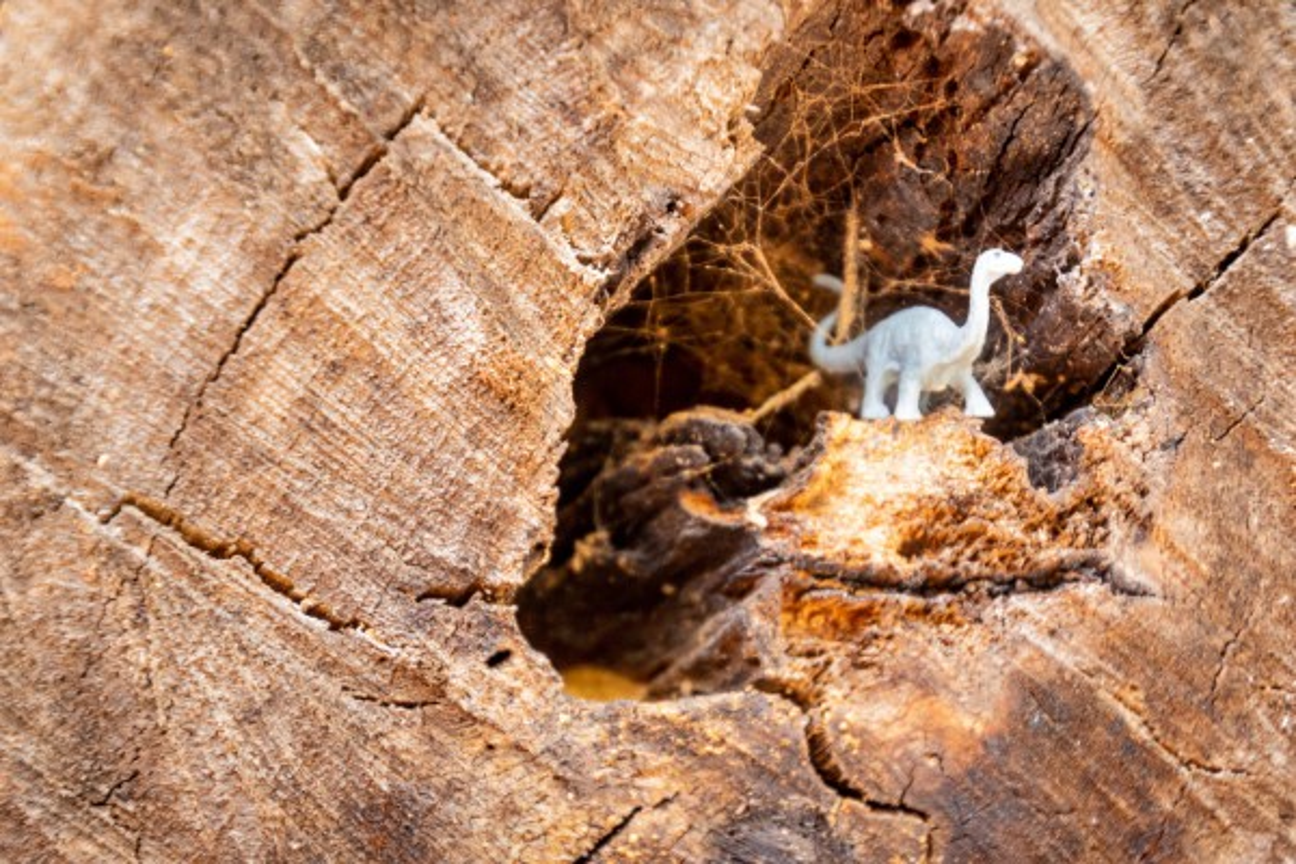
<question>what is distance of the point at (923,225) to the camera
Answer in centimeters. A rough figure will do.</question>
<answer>Roughly 22cm</answer>
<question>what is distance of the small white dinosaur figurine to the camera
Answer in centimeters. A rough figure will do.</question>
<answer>Roughly 22cm</answer>
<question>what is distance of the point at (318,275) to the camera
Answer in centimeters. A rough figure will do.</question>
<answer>Roughly 18cm</answer>
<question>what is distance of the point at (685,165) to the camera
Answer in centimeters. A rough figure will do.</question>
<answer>Roughly 19cm</answer>
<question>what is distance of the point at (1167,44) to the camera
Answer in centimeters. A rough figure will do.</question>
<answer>Roughly 20cm</answer>
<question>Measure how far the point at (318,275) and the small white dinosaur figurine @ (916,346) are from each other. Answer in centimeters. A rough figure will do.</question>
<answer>Roughly 9cm</answer>
